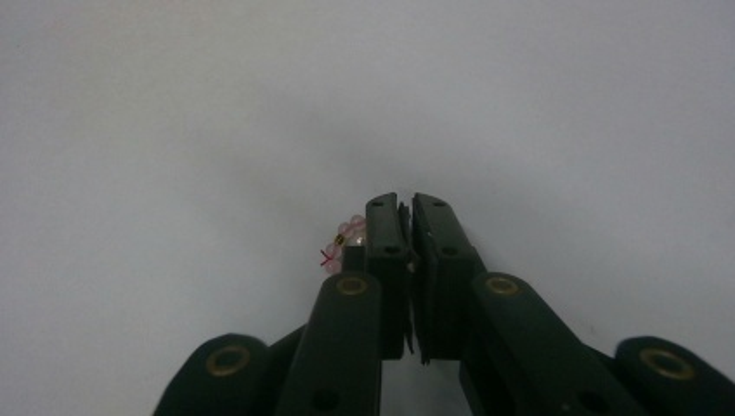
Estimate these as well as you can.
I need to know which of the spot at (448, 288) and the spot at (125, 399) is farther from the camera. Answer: The spot at (125, 399)
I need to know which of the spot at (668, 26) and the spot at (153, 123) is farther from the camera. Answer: The spot at (668, 26)
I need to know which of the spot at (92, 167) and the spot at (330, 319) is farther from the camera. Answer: The spot at (92, 167)
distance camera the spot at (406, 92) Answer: 13.7 cm
